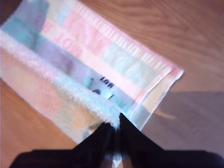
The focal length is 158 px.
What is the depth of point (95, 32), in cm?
21.5
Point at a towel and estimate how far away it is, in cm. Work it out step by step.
Position in the image: (70, 70)
Opposite edges: (4, 23), (149, 118)
Size in pixels = sqrt((149 - 4)**2 + (118 - 23)**2) = 173 px
True size ~ 24.6 cm
Depth = focal length * true size / size in pixels = 158 * 24.6 / 173 = 22.5 cm
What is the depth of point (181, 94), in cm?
19.2
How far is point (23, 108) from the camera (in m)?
0.208
